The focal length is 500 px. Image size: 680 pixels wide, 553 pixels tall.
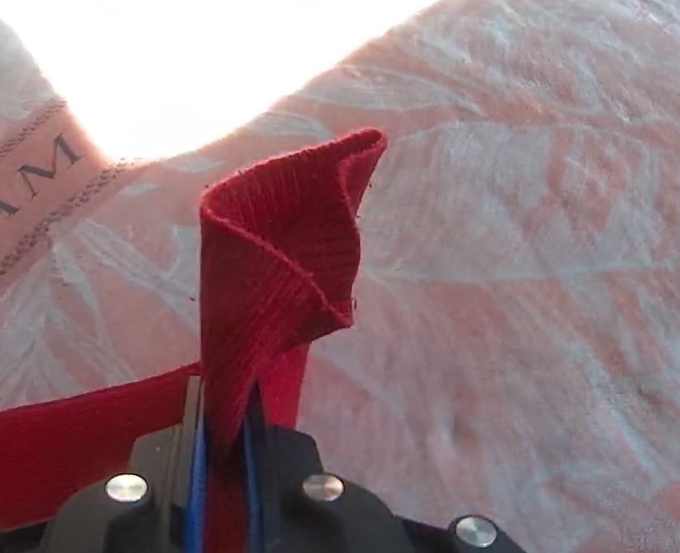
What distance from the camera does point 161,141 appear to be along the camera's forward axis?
26.5 centimetres

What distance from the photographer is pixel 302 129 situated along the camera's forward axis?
0.816 feet

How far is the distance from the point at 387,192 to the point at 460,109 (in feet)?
0.213

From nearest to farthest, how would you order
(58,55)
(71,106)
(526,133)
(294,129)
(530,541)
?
(530,541) < (526,133) < (294,129) < (71,106) < (58,55)

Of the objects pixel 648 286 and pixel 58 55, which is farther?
pixel 58 55

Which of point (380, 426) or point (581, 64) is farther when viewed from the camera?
point (581, 64)

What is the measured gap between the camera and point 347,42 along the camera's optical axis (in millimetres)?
281

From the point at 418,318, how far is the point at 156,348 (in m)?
0.109

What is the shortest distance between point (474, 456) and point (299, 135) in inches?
6.80

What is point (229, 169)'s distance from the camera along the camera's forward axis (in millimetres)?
244

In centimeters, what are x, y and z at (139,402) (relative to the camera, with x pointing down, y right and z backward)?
(5.1, -7.8, -18.3)

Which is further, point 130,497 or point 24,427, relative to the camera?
point 24,427

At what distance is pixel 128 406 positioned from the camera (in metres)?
0.183

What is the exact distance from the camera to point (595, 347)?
0.568 feet

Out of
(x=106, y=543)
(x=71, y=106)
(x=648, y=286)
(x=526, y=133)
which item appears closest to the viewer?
(x=106, y=543)

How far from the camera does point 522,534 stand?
14.4 centimetres

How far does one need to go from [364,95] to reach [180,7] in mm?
207

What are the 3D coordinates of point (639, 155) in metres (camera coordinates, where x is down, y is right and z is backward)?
(-0.056, 0.151, -0.208)

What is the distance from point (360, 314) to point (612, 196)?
0.420 ft

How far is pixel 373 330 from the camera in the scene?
0.189 m

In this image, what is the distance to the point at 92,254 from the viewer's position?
0.756 ft

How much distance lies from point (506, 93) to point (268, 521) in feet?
0.776

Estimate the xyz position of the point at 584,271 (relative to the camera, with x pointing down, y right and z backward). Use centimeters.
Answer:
(-0.2, 10.2, -18.8)
